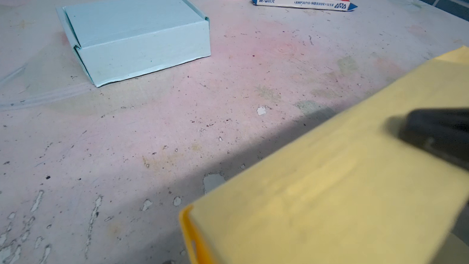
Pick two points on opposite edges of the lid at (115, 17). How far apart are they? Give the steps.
Actual size ≈ 13.9 cm
Endpoints: (72, 27), (185, 3)
Size in the image = sqrt((185 - 72)^2 + (27 - 3)^2) = 116 px
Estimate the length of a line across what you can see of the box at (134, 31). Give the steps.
Actual size ≈ 15.4 cm
Endpoints: (72, 48), (203, 13)
Size in the image = sqrt((203 - 72)^2 + (48 - 13)^2) = 136 px
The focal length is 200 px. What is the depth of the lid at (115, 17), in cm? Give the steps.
Depth = focal length * actual size / size in the image = 200 * 13.9 / 116 = 24.0 cm
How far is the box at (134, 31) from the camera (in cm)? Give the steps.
Depth = focal length * actual size / size in the image = 200 * 15.4 / 136 = 22.6 cm
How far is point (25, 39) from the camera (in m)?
0.281
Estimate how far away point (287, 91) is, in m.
0.250
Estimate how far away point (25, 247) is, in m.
0.138
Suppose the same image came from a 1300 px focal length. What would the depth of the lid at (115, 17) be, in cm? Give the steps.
Depth = focal length * actual size / size in the image = 1300 * 13.9 / 116 = 155.8 cm
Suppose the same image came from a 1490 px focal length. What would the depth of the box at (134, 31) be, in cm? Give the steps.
Depth = focal length * actual size / size in the image = 1490 * 15.4 / 136 = 168.7 cm
